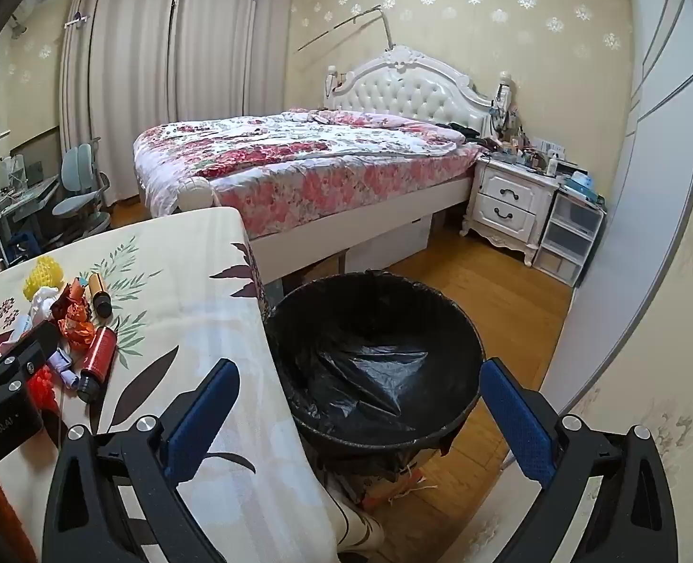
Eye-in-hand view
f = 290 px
Find the depth of the black liner at pixel (x=373, y=353). Round it. The camera is 44 cm from the black liner at pixel (x=373, y=353).
Find the distance between the white nightstand at pixel (x=511, y=201) and the camera. Round it. Approximately 152 cm.
Compute the norm of the vector from the white nightstand at pixel (x=511, y=201) to the black liner at pixel (x=373, y=353). Round it. It's about 156 cm.
Of the two, the surface at (x=222, y=513) and the surface at (x=173, y=163), which is closest to the camera? Closer: the surface at (x=222, y=513)
